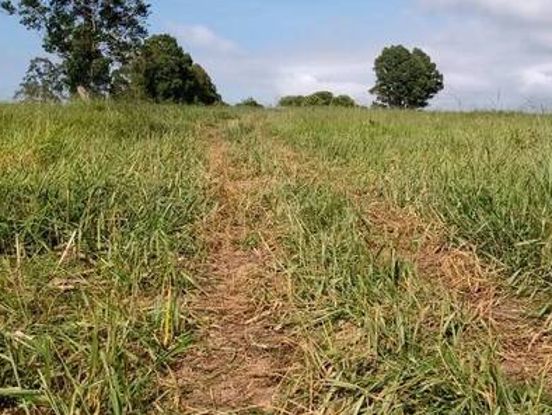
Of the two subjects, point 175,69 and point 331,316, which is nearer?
point 331,316

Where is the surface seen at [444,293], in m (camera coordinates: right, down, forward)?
(0.81, 0.42, 2.44)

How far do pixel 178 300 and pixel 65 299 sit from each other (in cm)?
53

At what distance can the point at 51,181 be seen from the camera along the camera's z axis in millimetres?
3774

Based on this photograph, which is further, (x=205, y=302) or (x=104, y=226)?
(x=104, y=226)

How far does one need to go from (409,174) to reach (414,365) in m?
3.01

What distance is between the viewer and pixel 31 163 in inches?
173

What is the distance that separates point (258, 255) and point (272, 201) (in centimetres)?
104

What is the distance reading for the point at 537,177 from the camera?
3497mm

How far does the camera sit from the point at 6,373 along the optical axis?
2.06 metres

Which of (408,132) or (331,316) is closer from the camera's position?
(331,316)

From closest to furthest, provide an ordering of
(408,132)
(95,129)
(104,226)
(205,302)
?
(205,302), (104,226), (95,129), (408,132)

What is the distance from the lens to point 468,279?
273 cm

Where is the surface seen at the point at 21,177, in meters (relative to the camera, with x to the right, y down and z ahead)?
(-1.74, -0.20, 3.87)

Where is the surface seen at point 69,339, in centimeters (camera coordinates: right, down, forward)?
(-82, 53, 220)

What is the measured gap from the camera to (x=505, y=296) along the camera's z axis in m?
2.60

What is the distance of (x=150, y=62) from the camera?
43.7 meters

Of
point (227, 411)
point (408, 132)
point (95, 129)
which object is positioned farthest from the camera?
point (408, 132)

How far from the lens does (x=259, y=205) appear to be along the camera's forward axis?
4.26 meters

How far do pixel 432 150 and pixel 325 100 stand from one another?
54.9 metres

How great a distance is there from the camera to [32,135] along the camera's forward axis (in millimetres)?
5345

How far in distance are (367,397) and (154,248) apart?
5.67 ft

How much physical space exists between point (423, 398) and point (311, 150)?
5.50m
